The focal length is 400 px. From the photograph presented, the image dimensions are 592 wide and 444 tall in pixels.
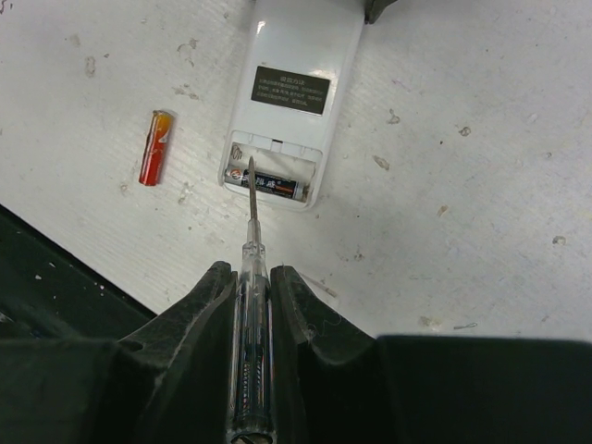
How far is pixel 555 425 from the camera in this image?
3.1 centimetres

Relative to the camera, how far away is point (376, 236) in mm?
233

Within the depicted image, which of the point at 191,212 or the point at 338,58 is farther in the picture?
the point at 191,212

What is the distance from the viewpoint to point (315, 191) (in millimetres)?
218

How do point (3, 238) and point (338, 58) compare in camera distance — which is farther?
point (3, 238)

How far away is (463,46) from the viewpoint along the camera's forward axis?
0.21 meters

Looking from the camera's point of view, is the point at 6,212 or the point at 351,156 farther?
the point at 6,212

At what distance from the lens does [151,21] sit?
0.705 ft

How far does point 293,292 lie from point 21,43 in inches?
9.18

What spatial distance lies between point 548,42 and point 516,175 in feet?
0.22

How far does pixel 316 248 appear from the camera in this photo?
0.775 ft

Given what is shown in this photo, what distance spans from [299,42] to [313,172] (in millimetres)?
65

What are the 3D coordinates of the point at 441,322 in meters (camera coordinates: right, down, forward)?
(0.084, 0.058, 0.241)

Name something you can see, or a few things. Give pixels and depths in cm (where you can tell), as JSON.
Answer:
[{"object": "clear-handled screwdriver", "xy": [251, 304]}, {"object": "reddish-brown battery", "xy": [156, 148], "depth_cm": 22.1}, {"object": "white remote control", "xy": [299, 66], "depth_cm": 19.9}, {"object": "dark battery", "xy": [278, 188], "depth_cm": 21.6}]

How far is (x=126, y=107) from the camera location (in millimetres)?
226

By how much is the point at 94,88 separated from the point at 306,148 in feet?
0.43

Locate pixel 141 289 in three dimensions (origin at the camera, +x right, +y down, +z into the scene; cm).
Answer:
(-9.9, 4.3, 24.9)

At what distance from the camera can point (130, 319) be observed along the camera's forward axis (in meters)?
0.25
